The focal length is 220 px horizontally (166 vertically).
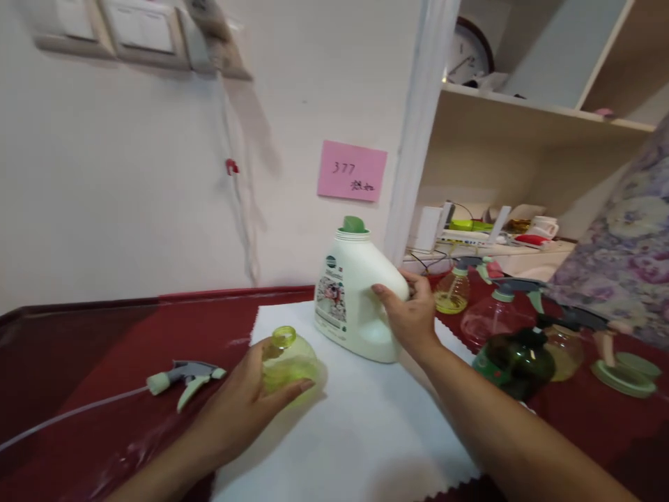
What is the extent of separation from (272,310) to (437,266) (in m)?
0.479

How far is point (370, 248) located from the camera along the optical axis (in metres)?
0.327

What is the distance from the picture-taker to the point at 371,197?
49.6 cm

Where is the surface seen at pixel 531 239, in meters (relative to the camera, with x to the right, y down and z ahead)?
(0.746, -0.056, 0.761)

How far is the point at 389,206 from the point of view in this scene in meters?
0.513

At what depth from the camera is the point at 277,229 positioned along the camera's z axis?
1.644 feet

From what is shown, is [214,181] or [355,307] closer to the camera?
[355,307]

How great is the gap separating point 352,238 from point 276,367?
0.265 meters

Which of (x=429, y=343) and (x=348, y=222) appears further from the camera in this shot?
(x=348, y=222)

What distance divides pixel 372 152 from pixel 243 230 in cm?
35.1

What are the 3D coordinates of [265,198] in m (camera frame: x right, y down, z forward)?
(-0.140, -0.143, 0.468)

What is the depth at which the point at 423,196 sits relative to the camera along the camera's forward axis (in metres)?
1.060

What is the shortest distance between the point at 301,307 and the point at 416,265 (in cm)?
34.7

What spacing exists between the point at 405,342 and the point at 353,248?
17.6 cm

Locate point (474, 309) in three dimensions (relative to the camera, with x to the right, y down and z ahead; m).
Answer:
(0.272, 0.151, 0.402)

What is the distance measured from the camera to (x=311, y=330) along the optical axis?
432 mm

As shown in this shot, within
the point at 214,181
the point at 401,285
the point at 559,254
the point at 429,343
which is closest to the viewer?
the point at 429,343

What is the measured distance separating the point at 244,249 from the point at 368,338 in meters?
0.362

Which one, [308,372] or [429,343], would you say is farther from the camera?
[308,372]

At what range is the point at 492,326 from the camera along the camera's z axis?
391mm

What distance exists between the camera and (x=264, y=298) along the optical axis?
1.832 feet

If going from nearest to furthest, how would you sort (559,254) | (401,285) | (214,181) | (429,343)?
1. (429,343)
2. (401,285)
3. (214,181)
4. (559,254)

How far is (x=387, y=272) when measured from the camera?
0.315m
